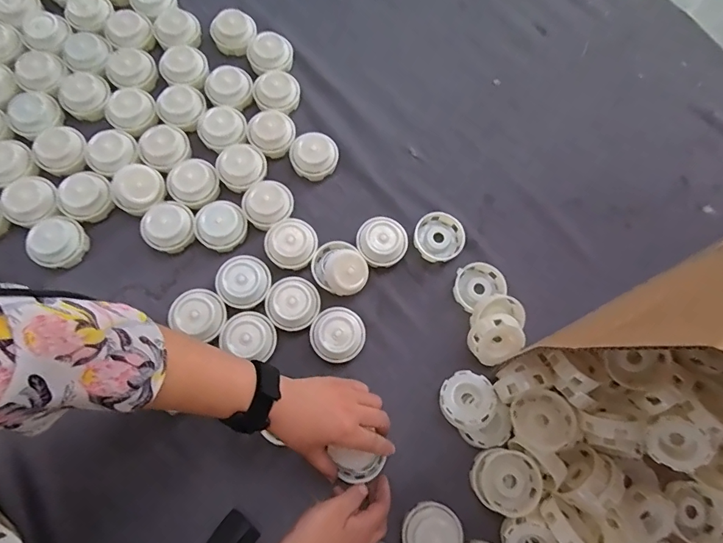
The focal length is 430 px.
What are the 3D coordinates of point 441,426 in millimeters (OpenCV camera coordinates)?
(96, 187, 520)

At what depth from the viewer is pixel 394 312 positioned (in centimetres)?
56.6

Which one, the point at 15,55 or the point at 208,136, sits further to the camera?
the point at 15,55

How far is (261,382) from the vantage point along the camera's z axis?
401mm

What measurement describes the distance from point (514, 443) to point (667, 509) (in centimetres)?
17.6

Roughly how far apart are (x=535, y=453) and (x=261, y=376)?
0.305 meters

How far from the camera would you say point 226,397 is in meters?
0.374

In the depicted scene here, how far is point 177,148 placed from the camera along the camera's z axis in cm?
60.9

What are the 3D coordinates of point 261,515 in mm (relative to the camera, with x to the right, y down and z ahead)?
(-108, 265, 469)

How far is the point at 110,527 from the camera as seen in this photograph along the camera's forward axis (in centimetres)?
46.9

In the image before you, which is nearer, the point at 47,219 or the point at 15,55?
the point at 47,219

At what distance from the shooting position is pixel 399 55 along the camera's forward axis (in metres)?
0.735

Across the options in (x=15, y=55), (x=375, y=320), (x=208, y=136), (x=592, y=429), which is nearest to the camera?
(x=592, y=429)

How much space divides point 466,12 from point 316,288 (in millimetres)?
574

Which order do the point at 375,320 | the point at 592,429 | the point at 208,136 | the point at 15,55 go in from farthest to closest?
the point at 15,55
the point at 208,136
the point at 375,320
the point at 592,429

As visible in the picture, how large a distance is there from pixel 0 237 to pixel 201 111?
31.5cm

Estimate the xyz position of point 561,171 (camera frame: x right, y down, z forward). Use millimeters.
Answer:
(302, -151, 652)

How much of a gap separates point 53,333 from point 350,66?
604 mm

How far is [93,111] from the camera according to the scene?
2.195ft

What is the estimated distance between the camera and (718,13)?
1.806 m

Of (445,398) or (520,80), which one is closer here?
(445,398)

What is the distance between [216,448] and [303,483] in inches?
4.15

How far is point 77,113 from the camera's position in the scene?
0.665m
